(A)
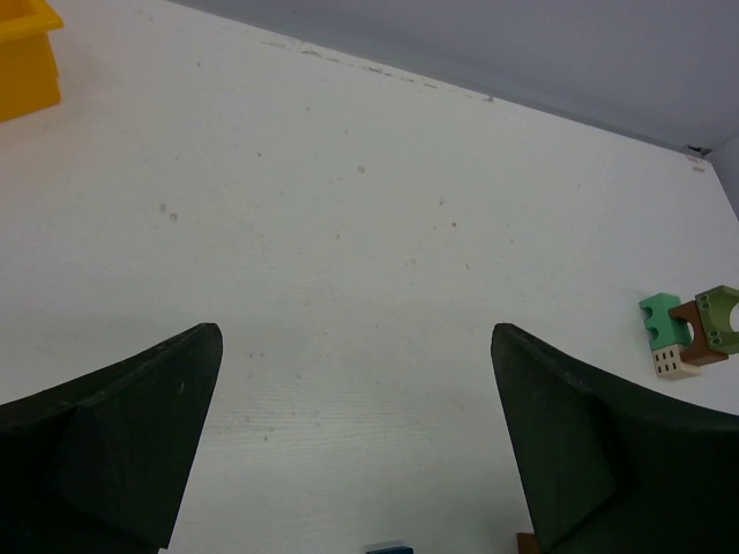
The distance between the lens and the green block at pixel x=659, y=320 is 49.8 centimeters.
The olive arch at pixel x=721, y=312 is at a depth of 45.3 centimeters.
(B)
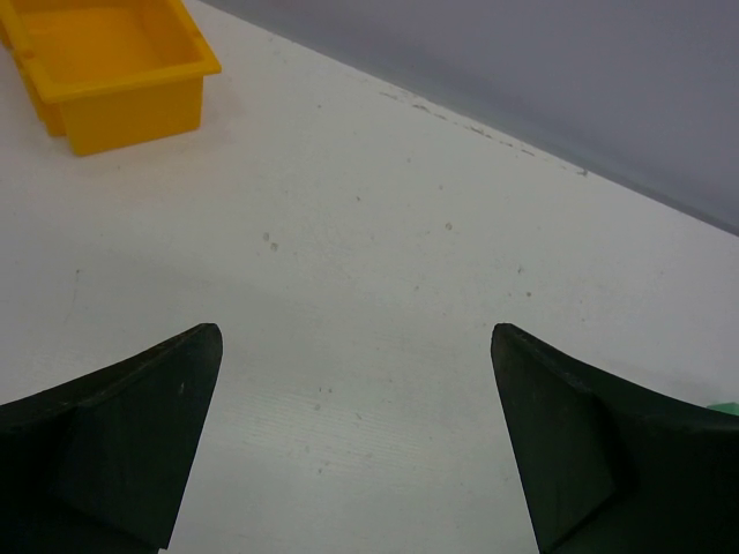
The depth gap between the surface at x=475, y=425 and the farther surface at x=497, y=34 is 9.7 centimeters.
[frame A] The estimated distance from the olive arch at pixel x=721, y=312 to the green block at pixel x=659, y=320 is 5.8 centimeters.
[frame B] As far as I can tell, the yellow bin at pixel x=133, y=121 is 35.3 centimeters from the camera.
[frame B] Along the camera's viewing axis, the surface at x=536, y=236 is 50.7 centimeters out.
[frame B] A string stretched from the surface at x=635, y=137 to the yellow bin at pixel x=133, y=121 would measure 58.3 centimeters.
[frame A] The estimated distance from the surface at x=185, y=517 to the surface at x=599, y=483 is 27.2 centimeters.
